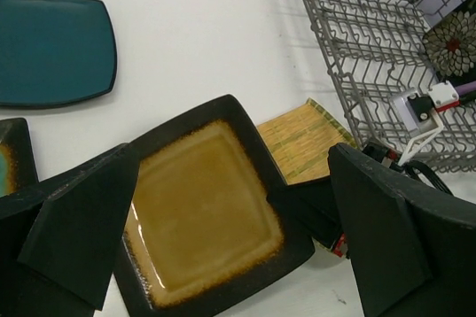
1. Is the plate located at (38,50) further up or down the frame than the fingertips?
Up.
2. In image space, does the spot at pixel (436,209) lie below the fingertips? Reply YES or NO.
YES.
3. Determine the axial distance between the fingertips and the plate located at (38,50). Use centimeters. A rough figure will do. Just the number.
25
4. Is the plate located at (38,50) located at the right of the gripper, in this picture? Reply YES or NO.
NO.
